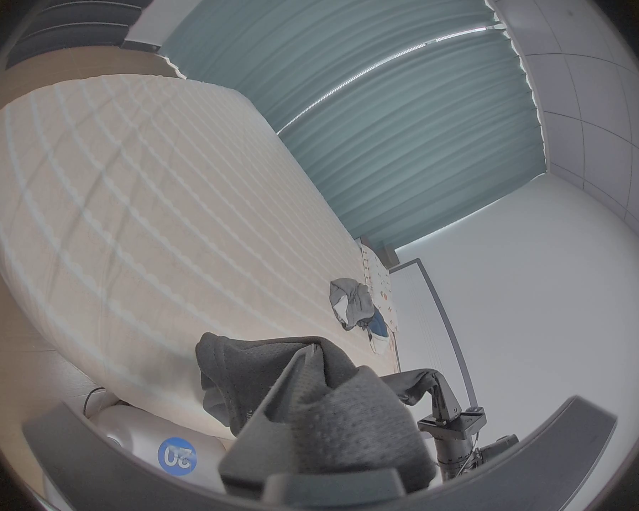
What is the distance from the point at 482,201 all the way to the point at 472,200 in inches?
5.38

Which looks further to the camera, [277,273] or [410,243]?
[410,243]

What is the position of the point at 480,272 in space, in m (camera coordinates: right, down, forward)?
(1.301, 0.134, 1.199)

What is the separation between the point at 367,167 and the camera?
152.3 cm

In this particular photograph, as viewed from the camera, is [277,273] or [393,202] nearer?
[277,273]

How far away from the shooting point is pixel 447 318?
3.718 feet

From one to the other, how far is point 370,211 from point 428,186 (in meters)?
0.625

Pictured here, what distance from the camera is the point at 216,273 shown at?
1.216 feet

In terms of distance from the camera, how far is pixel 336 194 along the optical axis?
5.628 ft

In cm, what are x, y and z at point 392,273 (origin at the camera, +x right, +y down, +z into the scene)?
(73.3, 18.3, 177.2)

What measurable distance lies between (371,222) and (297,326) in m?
1.594

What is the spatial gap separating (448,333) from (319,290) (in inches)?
40.38

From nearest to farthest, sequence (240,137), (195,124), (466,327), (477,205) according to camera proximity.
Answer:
(195,124) → (240,137) → (466,327) → (477,205)

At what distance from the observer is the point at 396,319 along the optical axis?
133.9cm

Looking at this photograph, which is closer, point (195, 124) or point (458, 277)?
point (195, 124)

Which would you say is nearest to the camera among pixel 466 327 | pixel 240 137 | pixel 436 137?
pixel 240 137

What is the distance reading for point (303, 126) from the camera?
1.350 meters

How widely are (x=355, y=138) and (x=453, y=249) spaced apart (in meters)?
1.350

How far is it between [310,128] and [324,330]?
4.971 feet

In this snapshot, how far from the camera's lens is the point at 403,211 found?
1.765m

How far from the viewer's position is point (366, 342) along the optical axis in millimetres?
895

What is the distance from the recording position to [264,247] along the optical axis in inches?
21.78

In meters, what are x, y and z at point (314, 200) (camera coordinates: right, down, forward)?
(-0.033, -0.360, 1.183)
